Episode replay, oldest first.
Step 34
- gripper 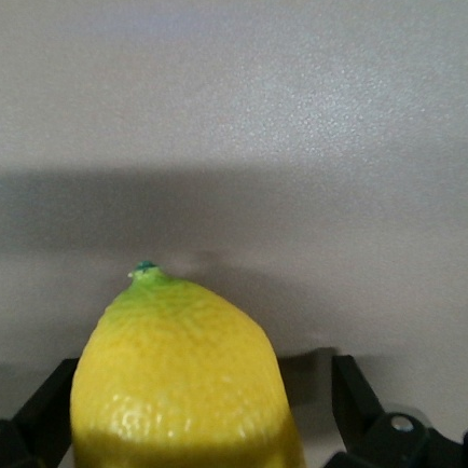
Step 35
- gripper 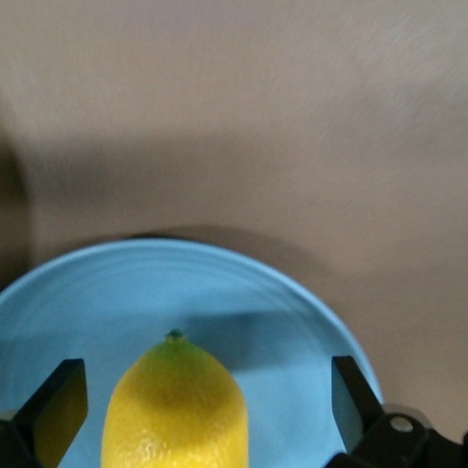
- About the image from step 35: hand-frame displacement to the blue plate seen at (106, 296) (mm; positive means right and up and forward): [-49, +18, +29]
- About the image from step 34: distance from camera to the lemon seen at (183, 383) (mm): 96
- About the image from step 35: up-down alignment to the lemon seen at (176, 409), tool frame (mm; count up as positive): -11
